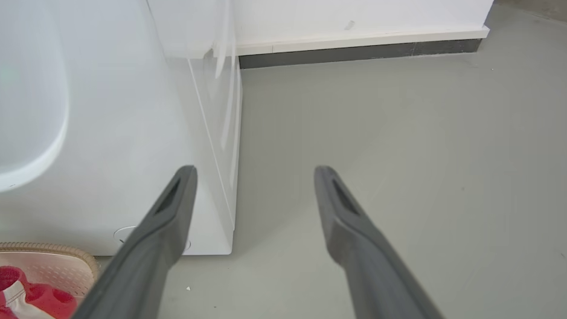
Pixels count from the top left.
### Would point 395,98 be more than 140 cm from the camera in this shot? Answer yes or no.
no

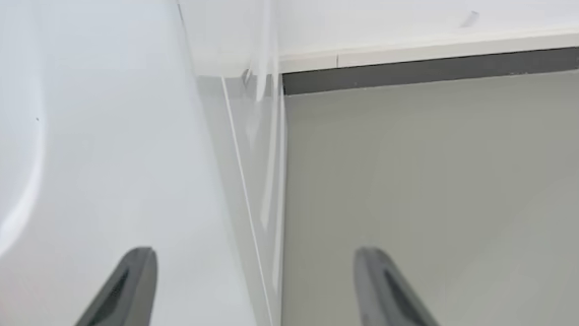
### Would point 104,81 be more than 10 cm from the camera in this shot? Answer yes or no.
yes

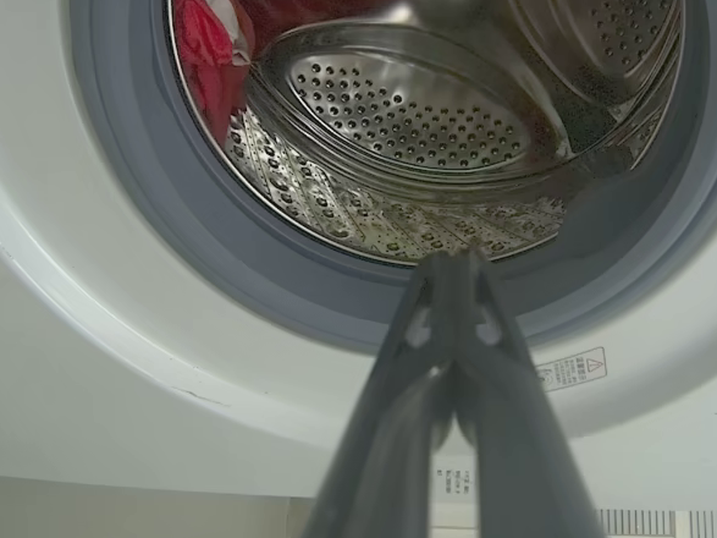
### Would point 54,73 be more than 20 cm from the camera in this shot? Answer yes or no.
yes

